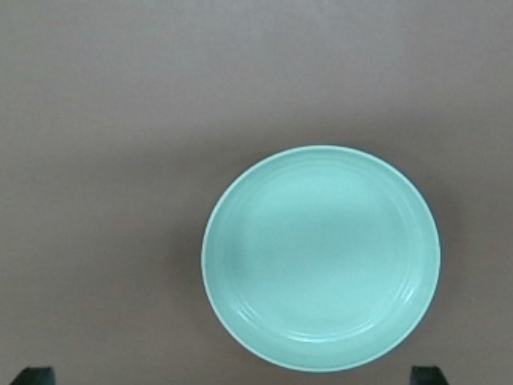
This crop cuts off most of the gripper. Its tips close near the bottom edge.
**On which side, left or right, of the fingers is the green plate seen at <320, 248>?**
Right.

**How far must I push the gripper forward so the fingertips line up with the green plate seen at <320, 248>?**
34.7 centimeters.

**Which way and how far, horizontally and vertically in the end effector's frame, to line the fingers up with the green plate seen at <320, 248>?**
5.1 centimeters to the right, 4.9 centimeters down.

